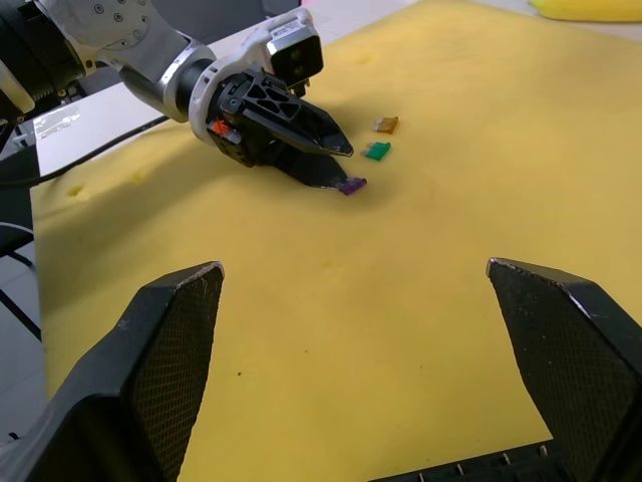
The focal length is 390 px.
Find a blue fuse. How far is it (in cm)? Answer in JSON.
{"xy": [377, 150], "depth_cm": 30.1}
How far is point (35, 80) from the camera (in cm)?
25.4
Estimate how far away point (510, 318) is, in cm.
9.5
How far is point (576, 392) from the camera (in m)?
0.07
